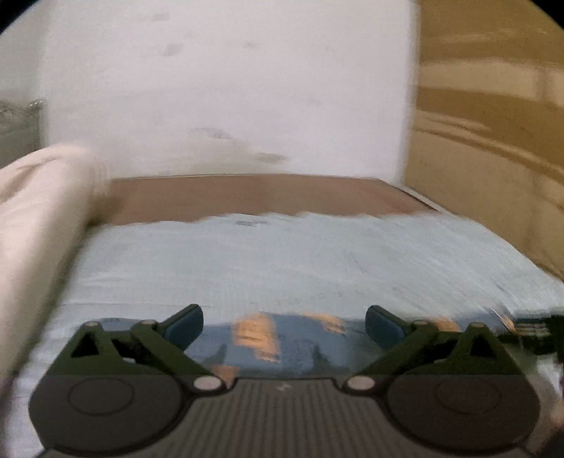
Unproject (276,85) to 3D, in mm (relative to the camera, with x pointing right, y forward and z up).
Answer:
(-43, 1157, 804)

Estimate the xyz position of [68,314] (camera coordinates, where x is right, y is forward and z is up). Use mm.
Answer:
(-352, 304, -117)

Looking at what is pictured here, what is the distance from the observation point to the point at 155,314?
349 mm

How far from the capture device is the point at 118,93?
3.272ft

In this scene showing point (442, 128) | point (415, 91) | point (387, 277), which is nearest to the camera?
point (387, 277)

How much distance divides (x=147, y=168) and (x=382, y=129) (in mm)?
1347

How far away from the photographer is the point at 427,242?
1.957ft

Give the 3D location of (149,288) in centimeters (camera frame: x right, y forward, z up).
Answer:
(-23.0, 39.7, -7.7)

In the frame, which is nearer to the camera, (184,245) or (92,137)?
(184,245)

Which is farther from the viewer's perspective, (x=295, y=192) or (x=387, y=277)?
(x=295, y=192)

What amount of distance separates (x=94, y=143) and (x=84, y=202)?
0.89m

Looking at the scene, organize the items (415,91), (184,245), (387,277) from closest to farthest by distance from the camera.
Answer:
(387,277)
(184,245)
(415,91)

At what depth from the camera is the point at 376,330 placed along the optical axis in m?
0.12

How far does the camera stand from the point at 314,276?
0.46 meters

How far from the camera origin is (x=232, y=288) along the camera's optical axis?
16.68 inches

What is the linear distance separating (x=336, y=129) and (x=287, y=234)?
980 mm

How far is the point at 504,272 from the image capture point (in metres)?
0.49

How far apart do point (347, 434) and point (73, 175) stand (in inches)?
29.93

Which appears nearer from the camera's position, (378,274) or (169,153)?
(378,274)

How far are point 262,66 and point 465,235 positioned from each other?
1177 mm

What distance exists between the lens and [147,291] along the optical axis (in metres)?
0.39

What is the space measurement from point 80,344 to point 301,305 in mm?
348

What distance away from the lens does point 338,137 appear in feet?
4.41
